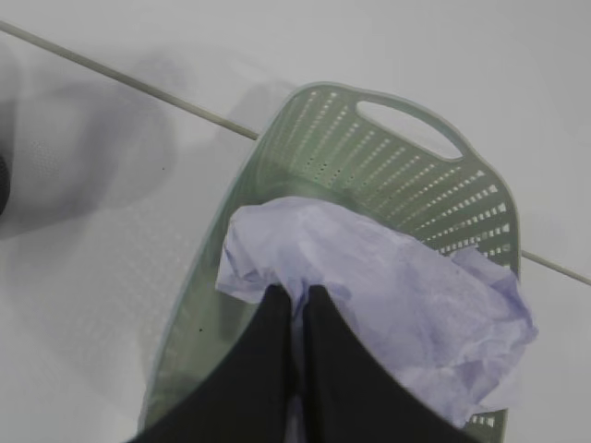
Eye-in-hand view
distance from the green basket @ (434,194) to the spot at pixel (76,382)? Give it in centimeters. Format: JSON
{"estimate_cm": 23}
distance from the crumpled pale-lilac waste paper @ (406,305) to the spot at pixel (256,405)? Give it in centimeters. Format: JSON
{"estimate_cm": 7}
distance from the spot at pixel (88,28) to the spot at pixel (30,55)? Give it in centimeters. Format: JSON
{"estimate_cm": 4}
